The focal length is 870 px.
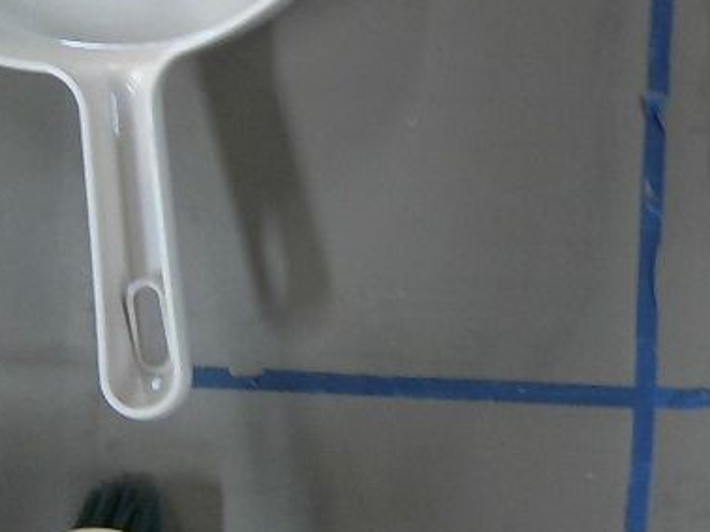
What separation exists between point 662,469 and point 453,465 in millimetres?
91

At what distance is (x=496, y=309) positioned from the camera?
374mm

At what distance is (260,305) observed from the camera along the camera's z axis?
0.384 meters

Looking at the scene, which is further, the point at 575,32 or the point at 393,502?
the point at 393,502

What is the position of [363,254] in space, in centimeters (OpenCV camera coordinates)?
(0.4, -0.5, 37.7)

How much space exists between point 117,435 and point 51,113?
0.143 metres

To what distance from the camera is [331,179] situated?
1.230 feet

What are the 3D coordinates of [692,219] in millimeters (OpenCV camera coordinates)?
(143, -20, 362)

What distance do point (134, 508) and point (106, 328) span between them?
10.5 cm

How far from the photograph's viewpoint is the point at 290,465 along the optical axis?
39.0 centimetres

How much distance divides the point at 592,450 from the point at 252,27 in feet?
0.757

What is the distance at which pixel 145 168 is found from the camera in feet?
1.089

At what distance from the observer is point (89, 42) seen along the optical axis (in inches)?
14.74

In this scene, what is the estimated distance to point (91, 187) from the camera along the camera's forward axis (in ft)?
1.078

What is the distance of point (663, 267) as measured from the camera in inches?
14.40

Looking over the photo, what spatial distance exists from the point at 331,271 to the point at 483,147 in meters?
0.084

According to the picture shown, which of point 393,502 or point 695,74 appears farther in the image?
point 393,502

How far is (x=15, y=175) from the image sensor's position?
15.25 inches

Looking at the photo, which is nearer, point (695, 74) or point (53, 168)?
point (695, 74)

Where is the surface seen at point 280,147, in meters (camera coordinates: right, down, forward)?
(-0.032, -0.051, 0.375)

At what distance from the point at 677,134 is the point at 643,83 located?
0.026m
